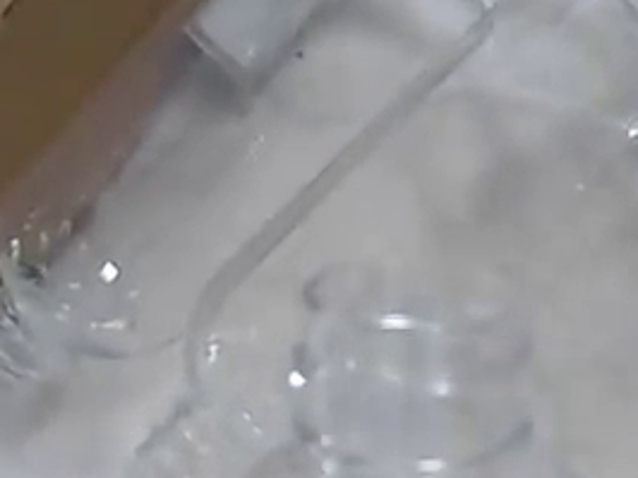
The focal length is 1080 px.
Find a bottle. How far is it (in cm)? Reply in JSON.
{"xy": [233, 102], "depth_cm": 21.5}
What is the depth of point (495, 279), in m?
0.196
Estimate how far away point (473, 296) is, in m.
0.196
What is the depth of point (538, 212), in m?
0.196
